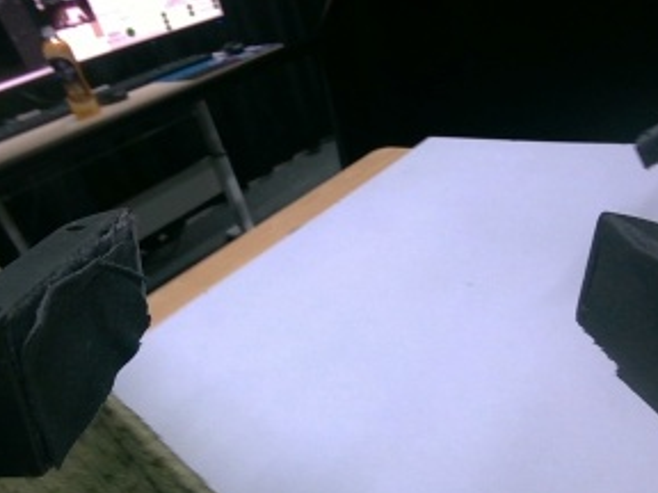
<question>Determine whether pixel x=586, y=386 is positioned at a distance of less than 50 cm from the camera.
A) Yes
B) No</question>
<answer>A</answer>
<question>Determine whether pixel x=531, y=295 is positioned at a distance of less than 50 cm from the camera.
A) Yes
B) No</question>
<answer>A</answer>
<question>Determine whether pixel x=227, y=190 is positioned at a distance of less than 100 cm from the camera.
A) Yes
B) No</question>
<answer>B</answer>
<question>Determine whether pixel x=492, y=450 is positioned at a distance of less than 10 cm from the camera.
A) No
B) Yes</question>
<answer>A</answer>
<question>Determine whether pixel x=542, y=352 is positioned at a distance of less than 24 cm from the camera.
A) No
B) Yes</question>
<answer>A</answer>
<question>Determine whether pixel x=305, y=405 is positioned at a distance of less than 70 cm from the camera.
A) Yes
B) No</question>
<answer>A</answer>
